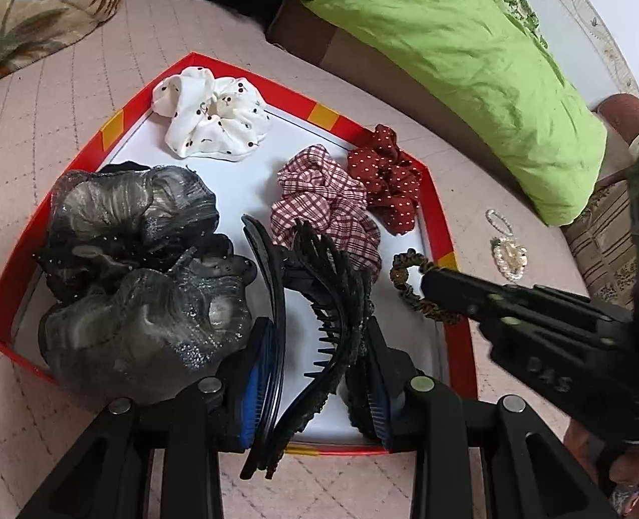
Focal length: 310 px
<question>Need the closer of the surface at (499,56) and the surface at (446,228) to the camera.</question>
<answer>The surface at (446,228).</answer>
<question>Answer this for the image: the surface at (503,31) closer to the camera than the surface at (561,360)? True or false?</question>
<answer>False.</answer>
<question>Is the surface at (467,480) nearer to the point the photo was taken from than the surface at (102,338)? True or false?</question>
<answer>True.</answer>
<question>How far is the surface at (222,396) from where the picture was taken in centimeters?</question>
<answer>7.4 cm.</answer>
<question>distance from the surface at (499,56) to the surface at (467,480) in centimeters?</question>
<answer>52.7 cm.</answer>
